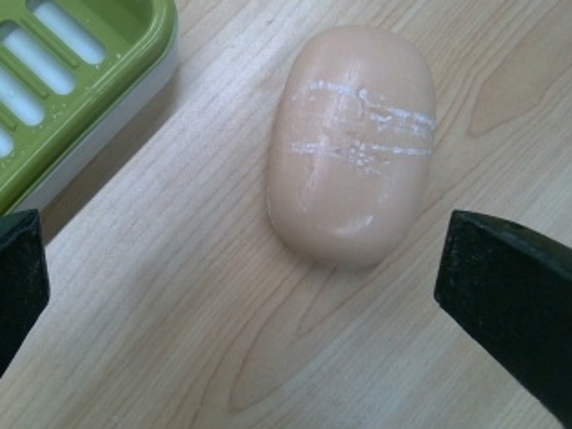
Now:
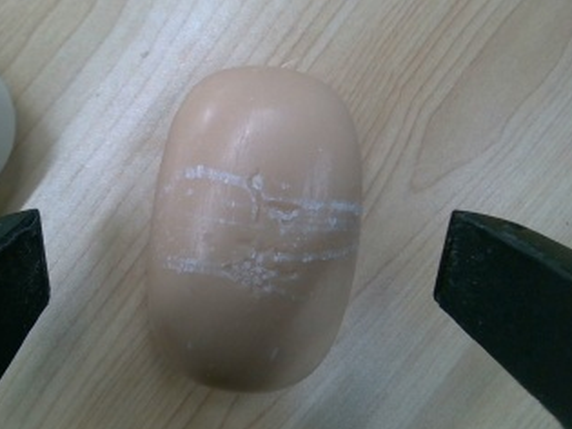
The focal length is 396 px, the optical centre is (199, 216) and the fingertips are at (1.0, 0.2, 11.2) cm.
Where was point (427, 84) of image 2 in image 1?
[481, 58]
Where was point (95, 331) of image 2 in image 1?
[214, 220]
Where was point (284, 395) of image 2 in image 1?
[365, 286]
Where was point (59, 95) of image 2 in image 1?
[204, 44]
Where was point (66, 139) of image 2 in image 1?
[206, 75]
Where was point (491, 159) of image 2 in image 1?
[533, 117]
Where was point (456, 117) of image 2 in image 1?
[504, 84]
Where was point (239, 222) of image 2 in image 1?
[348, 120]
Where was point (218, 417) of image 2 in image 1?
[306, 302]
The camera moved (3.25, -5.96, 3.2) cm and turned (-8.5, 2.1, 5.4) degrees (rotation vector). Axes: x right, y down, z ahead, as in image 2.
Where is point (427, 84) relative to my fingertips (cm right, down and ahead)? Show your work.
In image 1: (481, 58)
Lens distortion: small
With the camera's turn undone = (481, 58) rotated by (8.5, -2.1, -5.4) degrees = (461, -37)
Disparity in y = -37 - 84 = -121 px
Pixels from centre = -37 - 216 = -253 px
Depth = (focal length * move down - pixels from centre * move ahead) / disparity = (396 * (-5.96) - (-253) * 3.2) / (-121) = (-2360.16 - (-809.6)) / (-121) = -1550.56 / (-121) = 12.8 cm
Right of the camera = (x - centre x) * depth / focal length = (427 - 199) * 12.8 / 396 = 7.4 cm
Down from the camera = (y - centre y) * depth / focal length = (84 - 216) * 12.8 / 396 = -4.3 cm
From the fingertips = (right, down, depth) - fingertips = (7.4, -4.3, 12.8) - (1.0, 0.2, 11.2) = (6.4, -4.5, 1.6) cm
Is that point where the fingertips would close? no
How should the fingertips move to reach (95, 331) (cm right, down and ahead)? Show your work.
In image 1: (214, 220)
Lens distortion: small
With the camera's turn undone = (214, 220) rotated by (8.5, -2.1, -5.4) degrees = (197, 160)
Disparity in y = 160 - 331 = -171 px
Pixels from centre = 160 - 216 = -56 px
Depth = (focal length * move down - pixels from centre * move ahead) / disparity = (396 * (-5.96) - (-56) * 3.2) / (-171) = (-2360.16 - (-179.2)) / (-171) = -2180.96 / (-171) = 12.8 cm
Right of the camera = (x - centre x) * depth / focal length = (95 - 199) * 12.8 / 396 = -3.4 cm
Down from the camera = (y - centre y) * depth / focal length = (331 - 216) * 12.8 / 396 = 3.7 cm
From the fingertips = (right, down, depth) - fingertips = (-3.4, 3.7, 12.8) - (1.0, 0.2, 11.2) = (-4.4, 3.5, 1.6) cm
Is that point where the fingertips would close? no
